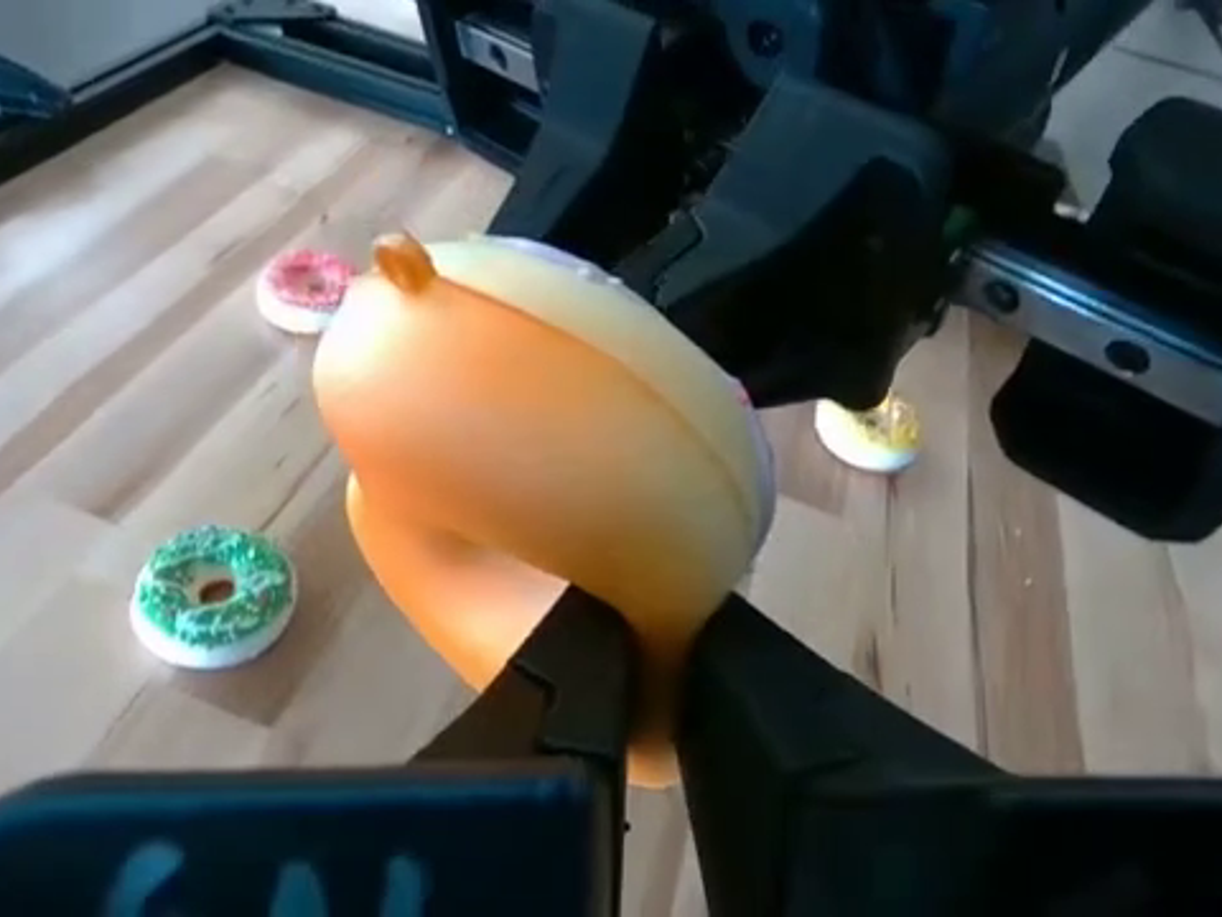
Q: Before I pick it up, is the green donut wider than 2cm?
A: yes
Q: Distance of the green donut from the lens in cm? Digits only.
A: 25.9
